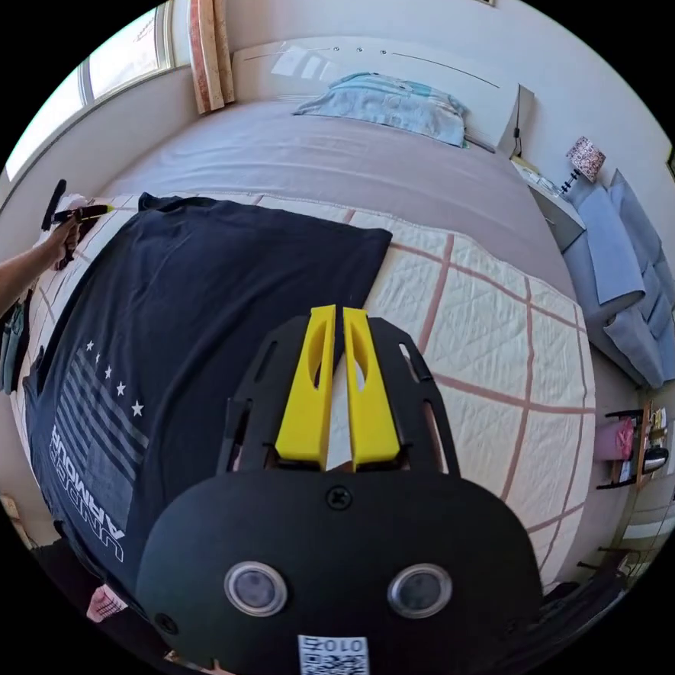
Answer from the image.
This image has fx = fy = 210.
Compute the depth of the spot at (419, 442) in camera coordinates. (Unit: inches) Depth: 2.4 inches.
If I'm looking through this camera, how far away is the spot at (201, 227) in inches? I'd estimate 12.7 inches.
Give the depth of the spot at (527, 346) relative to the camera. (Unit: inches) I'd say 10.0 inches.
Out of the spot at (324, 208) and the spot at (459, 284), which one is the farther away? The farther one is the spot at (324, 208).
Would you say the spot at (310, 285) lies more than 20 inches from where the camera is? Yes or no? no
